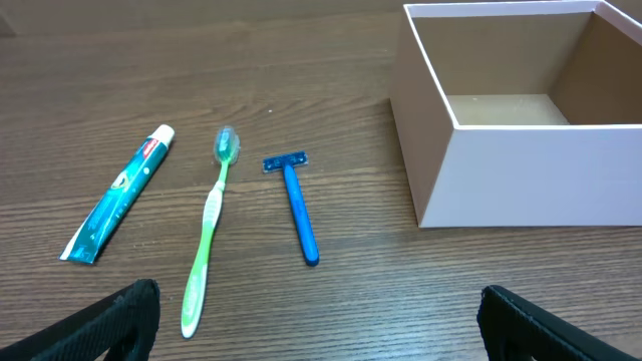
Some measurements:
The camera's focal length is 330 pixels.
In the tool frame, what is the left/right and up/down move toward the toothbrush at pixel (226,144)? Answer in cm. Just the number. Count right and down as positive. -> [-9.1, 3.0]
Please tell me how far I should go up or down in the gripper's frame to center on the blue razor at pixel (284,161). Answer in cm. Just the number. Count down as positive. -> 4.5
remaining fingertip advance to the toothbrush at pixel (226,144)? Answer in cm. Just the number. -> 21.8
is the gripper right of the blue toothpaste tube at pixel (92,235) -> Yes
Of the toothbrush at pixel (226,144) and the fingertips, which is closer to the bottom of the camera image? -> The fingertips
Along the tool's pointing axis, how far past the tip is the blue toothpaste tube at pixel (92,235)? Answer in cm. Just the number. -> 13.5
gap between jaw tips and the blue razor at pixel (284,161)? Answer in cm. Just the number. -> 22.0
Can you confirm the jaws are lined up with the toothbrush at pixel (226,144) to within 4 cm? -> No
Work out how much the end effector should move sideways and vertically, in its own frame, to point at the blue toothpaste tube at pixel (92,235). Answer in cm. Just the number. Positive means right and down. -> [-17.9, 7.5]
